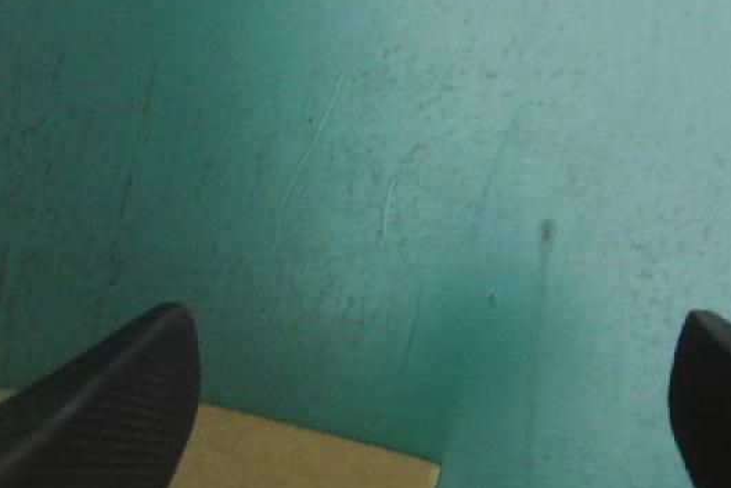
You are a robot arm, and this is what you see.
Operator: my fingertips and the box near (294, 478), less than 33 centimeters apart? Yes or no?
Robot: Yes.
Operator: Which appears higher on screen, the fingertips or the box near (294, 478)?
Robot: The fingertips.
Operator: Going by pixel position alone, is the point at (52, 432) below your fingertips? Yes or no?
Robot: Yes.
